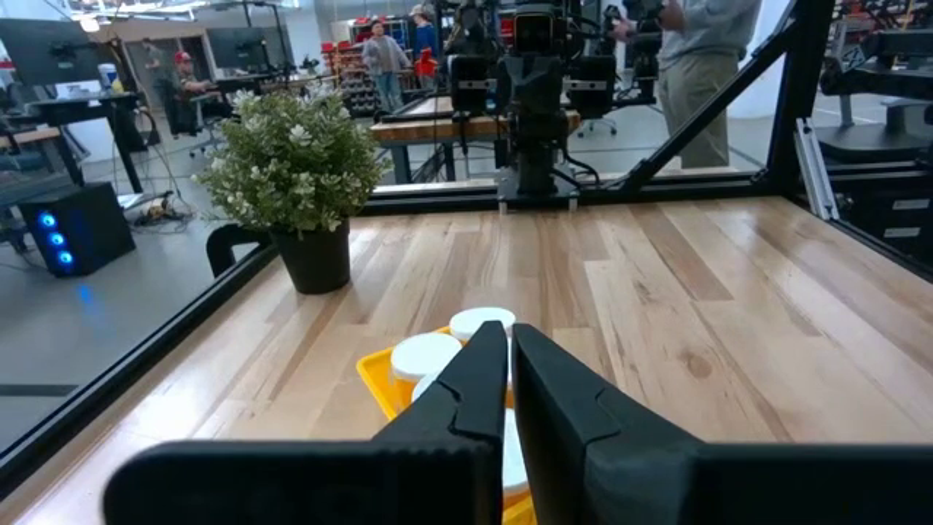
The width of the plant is 154mm.
